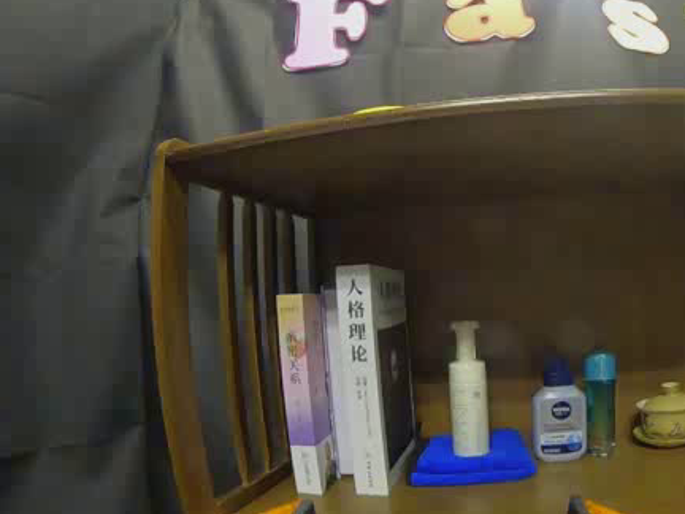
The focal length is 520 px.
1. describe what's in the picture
A wooden shelf unit with slatted sides holds some books, a few bottles, a blue cloth and a small lidded cup, with a dark cloth backdrop and colourful letters above.
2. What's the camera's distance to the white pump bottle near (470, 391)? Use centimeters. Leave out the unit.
55.6
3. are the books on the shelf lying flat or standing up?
They are standing upright.
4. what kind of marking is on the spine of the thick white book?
It has dark Chinese characters printed down the spine.
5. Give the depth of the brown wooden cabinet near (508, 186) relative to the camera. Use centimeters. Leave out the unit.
58.7
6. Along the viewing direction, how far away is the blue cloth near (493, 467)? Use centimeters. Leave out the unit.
48.6
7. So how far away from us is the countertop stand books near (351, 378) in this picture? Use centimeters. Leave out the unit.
51.4
